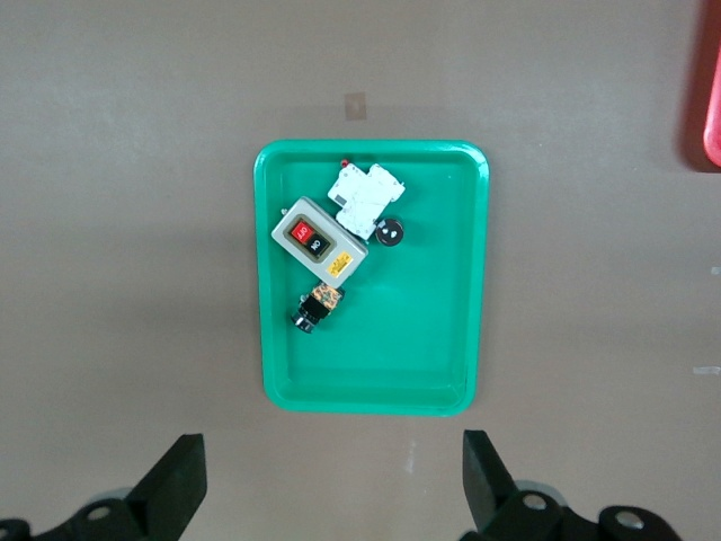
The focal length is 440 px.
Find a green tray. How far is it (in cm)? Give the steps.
Position in the image: (397, 349)
Edge pixels: (368, 413), (372, 140)
Span in pixels = √((372 - 368)² + (413 - 140)²) = 273 px
Physical span ≈ 33.3 cm
Depth = focal length · physical span / span in pixels = 440 · 33.3 / 273 = 53.7 cm
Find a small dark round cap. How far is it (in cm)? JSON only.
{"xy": [389, 231], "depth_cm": 47.7}
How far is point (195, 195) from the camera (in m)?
0.53
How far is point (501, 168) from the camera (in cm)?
50.3
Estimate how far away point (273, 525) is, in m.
0.63
